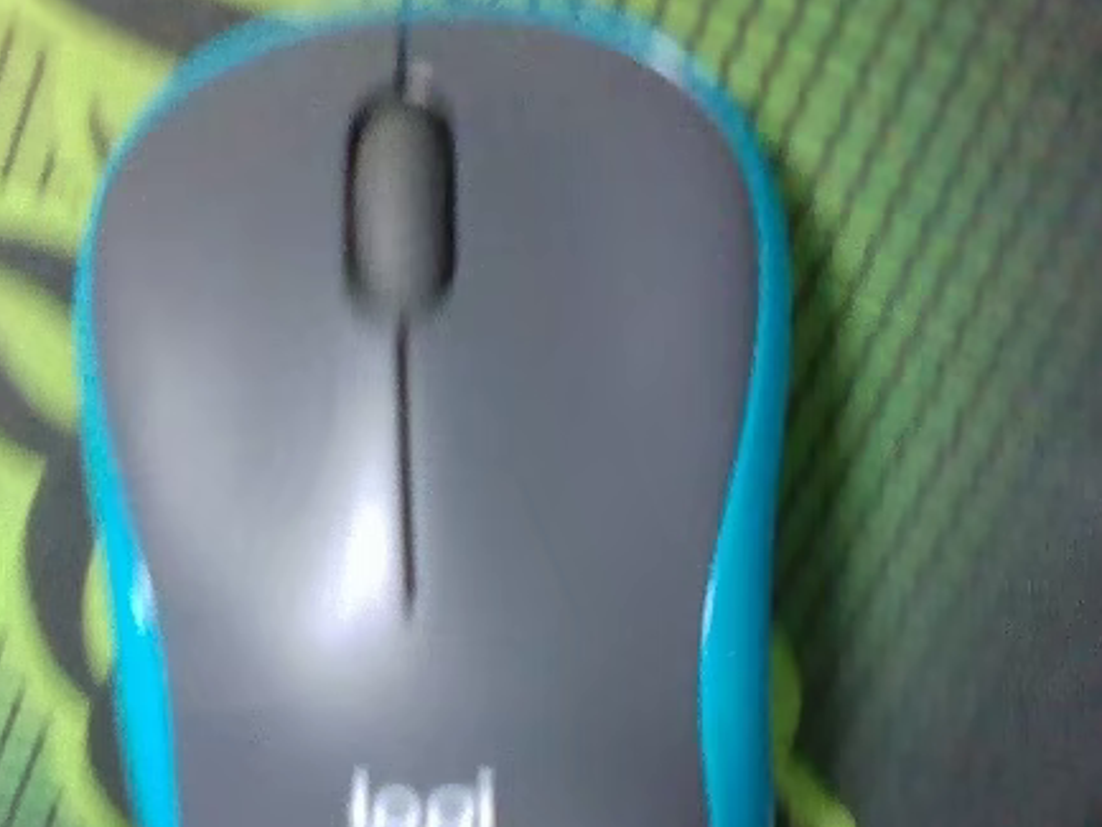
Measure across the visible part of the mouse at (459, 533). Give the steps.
Physical size ≈ 5.6 cm
Edges: (97, 533), (772, 533)
Size in the image = 772 - 97 = 675 px
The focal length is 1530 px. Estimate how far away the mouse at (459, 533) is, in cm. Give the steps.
Depth = focal length · physical size / size in the image = 1530 · 5.6 / 675 = 12.7 cm
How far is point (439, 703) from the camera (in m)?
0.122
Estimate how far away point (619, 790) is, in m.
0.121
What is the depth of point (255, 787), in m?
0.126
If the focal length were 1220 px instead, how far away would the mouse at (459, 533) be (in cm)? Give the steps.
Depth = focal length · physical size / size in the image = 1220 · 5.6 / 675 = 10.1 cm
